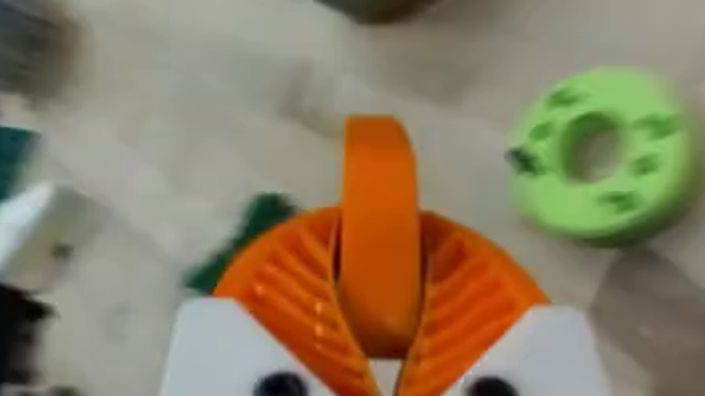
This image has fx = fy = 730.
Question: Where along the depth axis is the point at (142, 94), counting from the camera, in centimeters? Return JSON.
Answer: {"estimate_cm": 70.4}

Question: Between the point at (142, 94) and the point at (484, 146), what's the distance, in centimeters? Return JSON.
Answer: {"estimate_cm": 40.5}

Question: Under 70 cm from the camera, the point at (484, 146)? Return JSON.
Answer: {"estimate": true}

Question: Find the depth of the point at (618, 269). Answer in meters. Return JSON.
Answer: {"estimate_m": 0.339}

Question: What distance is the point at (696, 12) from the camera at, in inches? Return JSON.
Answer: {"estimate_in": 14.4}

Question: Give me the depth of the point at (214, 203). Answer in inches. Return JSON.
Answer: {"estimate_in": 22.3}

